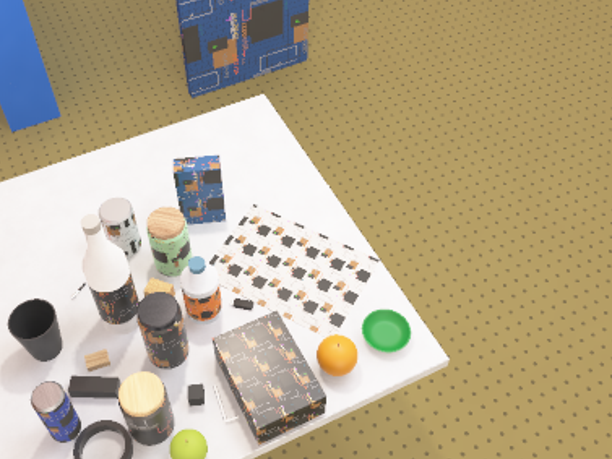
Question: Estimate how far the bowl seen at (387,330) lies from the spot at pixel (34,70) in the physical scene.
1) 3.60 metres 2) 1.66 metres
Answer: 2

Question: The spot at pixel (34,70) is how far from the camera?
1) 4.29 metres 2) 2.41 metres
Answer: 2

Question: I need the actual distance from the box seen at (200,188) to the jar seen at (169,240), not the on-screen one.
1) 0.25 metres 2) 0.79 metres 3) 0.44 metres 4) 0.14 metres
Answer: 4

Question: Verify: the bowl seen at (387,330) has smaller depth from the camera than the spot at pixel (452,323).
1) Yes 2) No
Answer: 1

